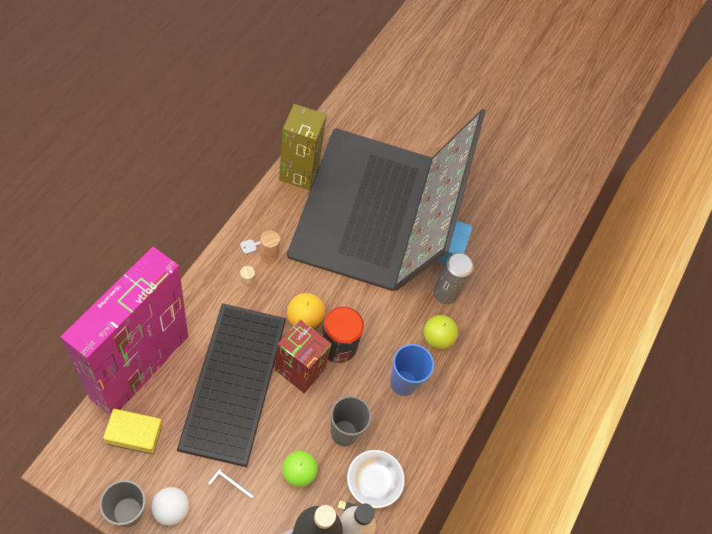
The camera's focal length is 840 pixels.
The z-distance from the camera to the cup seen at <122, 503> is 1.46 meters.
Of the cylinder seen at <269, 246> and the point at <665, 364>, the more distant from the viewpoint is the point at <665, 364>.
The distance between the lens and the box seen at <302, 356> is 1.49 meters.
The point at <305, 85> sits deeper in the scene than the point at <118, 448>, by 1.40 meters.
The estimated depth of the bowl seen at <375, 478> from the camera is 1.53 meters.
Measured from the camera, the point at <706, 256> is 2.78 meters away.
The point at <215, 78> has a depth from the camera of 2.87 meters.
